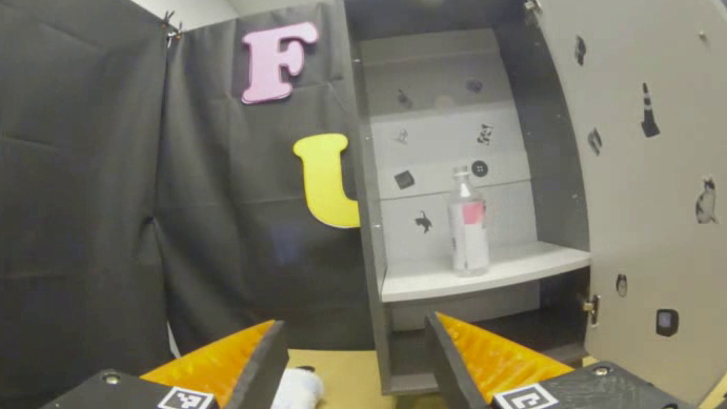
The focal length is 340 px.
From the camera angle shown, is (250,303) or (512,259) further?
(250,303)

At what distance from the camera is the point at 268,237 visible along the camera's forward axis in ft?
3.338

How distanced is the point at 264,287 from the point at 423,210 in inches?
22.33

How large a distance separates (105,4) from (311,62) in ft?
3.046

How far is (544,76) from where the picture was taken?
56.8 cm

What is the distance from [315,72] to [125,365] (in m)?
1.336

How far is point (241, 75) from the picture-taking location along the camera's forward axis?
1.147m

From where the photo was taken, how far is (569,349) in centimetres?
50.4

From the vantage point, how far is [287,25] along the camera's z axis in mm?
1178

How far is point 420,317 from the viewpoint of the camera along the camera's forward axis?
78.7cm

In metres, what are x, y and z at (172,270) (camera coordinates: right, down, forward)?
(-0.658, 0.289, 1.023)

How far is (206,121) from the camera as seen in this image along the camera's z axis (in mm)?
1115

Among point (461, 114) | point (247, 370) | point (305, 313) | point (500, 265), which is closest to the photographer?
point (247, 370)

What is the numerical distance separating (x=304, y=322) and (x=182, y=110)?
987mm

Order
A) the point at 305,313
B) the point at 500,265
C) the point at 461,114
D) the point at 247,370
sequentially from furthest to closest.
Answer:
the point at 305,313 > the point at 461,114 > the point at 500,265 > the point at 247,370

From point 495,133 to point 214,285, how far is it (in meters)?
1.004

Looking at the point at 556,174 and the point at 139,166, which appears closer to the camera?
the point at 556,174

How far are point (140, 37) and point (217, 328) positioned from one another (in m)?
1.356

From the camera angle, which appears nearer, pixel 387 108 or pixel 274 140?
pixel 387 108

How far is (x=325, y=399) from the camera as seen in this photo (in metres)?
0.686

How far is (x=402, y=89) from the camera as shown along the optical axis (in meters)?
0.847

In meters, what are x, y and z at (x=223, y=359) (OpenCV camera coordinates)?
(-0.056, 0.075, 0.117)

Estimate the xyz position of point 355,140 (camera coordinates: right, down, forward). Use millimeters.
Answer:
(-13, -114, 517)
